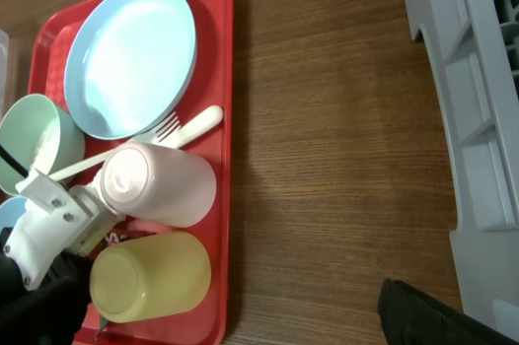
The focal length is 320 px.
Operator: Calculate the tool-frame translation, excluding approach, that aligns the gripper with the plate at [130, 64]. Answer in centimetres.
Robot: left by 12.1 and up by 3.6
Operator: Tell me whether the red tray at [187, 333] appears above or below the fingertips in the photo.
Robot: below
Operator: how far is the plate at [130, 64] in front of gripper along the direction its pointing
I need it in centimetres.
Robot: 32.3
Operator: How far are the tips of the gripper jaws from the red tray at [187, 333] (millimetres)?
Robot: 231
